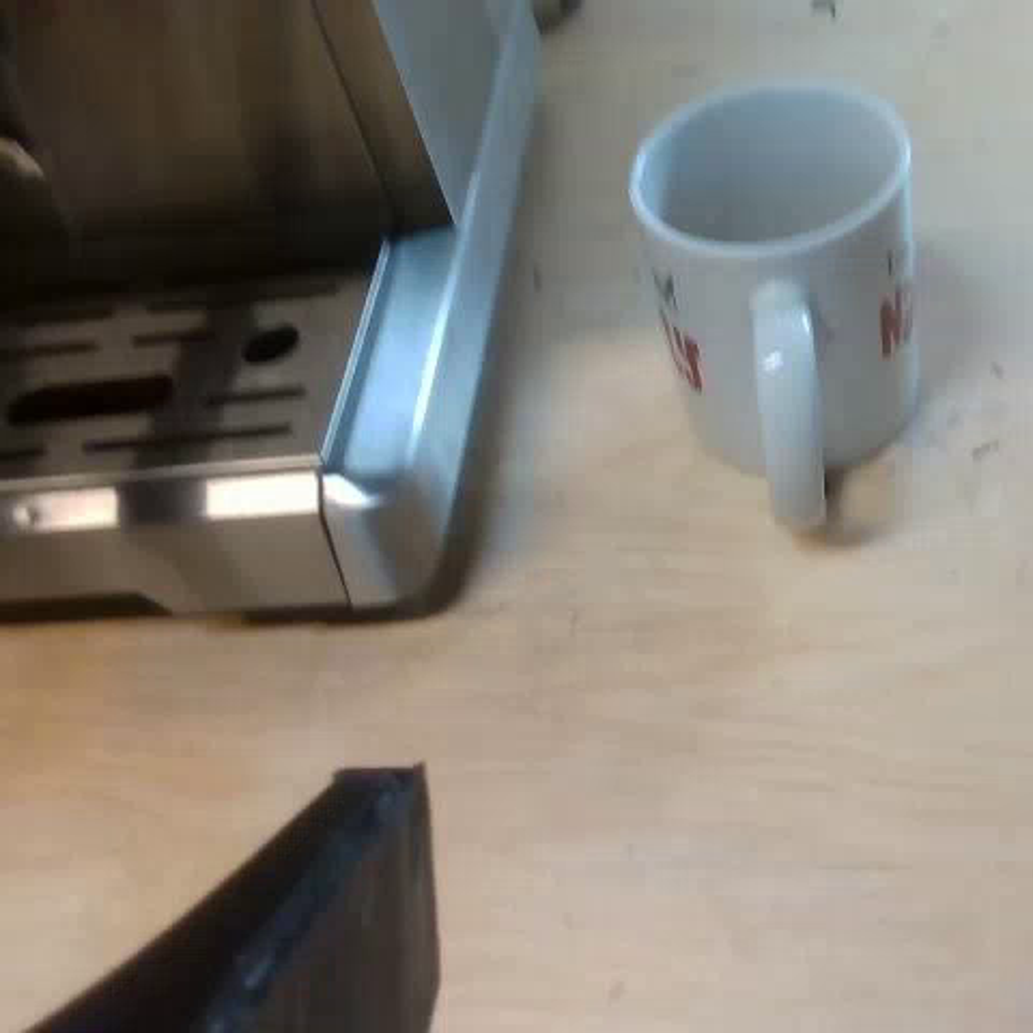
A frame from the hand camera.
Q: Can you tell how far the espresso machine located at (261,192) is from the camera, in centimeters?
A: I'd estimate 44.8 cm.
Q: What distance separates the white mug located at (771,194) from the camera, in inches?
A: Depth: 16.9 in.
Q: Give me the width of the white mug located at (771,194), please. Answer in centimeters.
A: My estimate is 7.5 cm.
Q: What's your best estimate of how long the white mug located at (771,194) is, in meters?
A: Approximately 0.136 m.
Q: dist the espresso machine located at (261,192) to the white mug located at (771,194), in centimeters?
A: About 17.3 cm.
